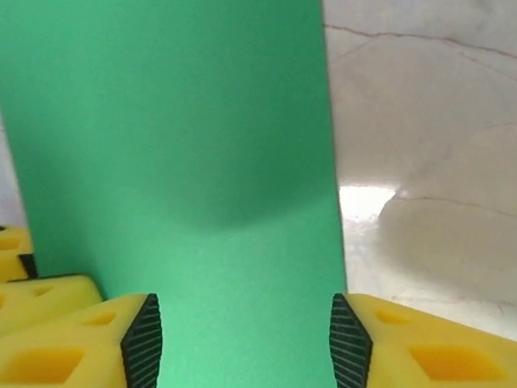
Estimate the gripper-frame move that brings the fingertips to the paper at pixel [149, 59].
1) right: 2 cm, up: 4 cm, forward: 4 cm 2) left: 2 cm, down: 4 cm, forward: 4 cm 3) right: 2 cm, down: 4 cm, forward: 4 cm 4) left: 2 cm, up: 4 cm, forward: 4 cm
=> 4
